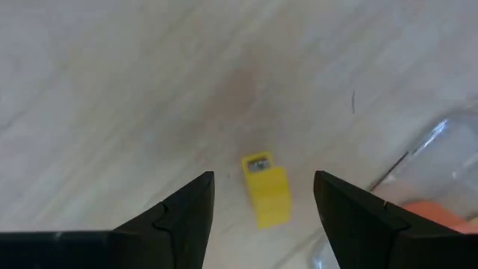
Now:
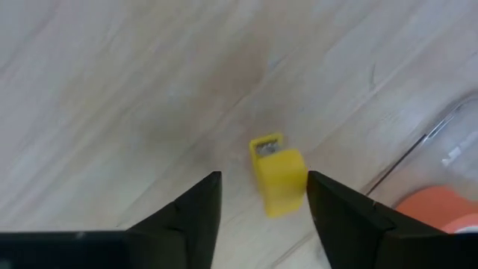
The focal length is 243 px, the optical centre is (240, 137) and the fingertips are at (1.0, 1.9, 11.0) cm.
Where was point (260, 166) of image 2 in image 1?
[252, 181]
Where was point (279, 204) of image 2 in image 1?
[270, 216]
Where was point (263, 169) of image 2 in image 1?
[254, 183]
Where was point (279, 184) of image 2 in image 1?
[269, 198]
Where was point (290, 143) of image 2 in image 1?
[278, 161]
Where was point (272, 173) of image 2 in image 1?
[262, 188]
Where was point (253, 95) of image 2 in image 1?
[244, 118]
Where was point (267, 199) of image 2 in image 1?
[259, 210]
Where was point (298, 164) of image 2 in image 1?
[285, 180]
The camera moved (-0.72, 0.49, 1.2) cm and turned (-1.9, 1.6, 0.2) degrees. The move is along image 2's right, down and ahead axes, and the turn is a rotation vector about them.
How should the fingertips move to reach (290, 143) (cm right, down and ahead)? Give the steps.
In image 1: (278, 161)
Lens distortion: small
With the camera's turn undone = (278, 161) rotated by (1.9, -1.6, -0.2) degrees = (271, 153)
Disparity in x = 271 - 290 = -19 px
Pixels from centre = 271 - 240 = 31 px
Depth = (focal length * move right - pixels from centre * move ahead) / disparity = (243 * (-0.72) - 31 * 1.2) / (-19) = (-174.96 - 37.2) / (-19) = -212.16 / (-19) = 11.2 cm
Right of the camera = (x - centre x) * depth / focal length = (290 - 240) * 11.2 / 243 = 2.3 cm
Down from the camera = (y - centre y) * depth / focal length = (143 - 137) * 11.2 / 243 = 0.3 cm
From the fingertips = (right, down, depth) - fingertips = (2.3, 0.3, 11.2) - (1.0, 1.9, 11.0) = (1.3, -1.6, 0.2) cm
Between the fingers? maybe
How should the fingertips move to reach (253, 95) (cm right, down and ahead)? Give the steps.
In image 1: (244, 118)
Lens distortion: small
With the camera's turn undone = (244, 118) rotated by (1.9, -1.6, -0.2) degrees = (237, 110)
Disparity in x = 237 - 253 = -16 px
Pixels from centre = 237 - 240 = -3 px
Depth = (focal length * move right - pixels from centre * move ahead) / disparity = (243 * (-0.72) - (-3) * 1.2) / (-16) = (-174.96 - (-3.6)) / (-16) = -171.36 / (-16) = 10.7 cm
Right of the camera = (x - centre x) * depth / focal length = (253 - 240) * 10.7 / 243 = 0.6 cm
Down from the camera = (y - centre y) * depth / focal length = (95 - 137) * 10.7 / 243 = -1.8 cm
From the fingertips = (right, down, depth) - fingertips = (0.6, -1.8, 10.7) - (1.0, 1.9, 11.0) = (-0.4, -3.7, -0.3) cm
Between the fingers? no
